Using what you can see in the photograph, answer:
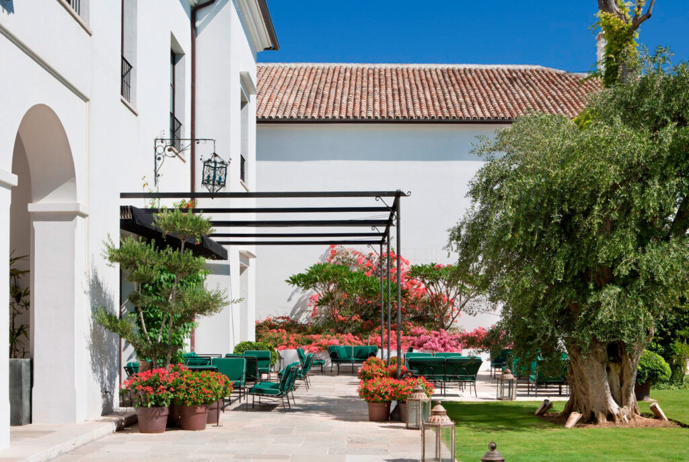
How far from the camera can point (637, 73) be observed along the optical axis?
12.1 metres

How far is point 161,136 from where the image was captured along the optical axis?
586 inches

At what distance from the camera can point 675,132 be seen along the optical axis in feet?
36.0

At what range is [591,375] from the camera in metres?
11.9

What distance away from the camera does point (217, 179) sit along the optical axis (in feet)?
55.6

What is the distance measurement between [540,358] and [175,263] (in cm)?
653

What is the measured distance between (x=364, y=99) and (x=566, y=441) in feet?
64.2

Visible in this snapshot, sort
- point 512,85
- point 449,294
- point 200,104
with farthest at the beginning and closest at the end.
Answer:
point 512,85
point 449,294
point 200,104

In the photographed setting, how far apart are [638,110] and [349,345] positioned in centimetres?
1285

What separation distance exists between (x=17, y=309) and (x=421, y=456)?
267 inches

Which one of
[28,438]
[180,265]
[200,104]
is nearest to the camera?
[28,438]

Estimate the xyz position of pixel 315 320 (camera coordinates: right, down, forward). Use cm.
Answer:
(-102, 312, 2547)

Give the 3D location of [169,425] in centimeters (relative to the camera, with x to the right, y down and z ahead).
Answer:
(-259, 288, 1081)

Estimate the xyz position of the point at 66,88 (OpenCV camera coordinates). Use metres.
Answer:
(-3.73, -1.92, 9.82)

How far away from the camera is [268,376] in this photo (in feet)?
60.8

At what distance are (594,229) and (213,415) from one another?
6461 millimetres

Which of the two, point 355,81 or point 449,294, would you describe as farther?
point 355,81

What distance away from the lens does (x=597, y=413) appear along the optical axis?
11.8 metres

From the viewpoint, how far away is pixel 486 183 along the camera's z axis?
12594mm

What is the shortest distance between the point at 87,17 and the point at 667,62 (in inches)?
352

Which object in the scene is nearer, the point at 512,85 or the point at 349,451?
the point at 349,451

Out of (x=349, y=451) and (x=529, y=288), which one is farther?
(x=529, y=288)

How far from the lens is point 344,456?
28.2ft
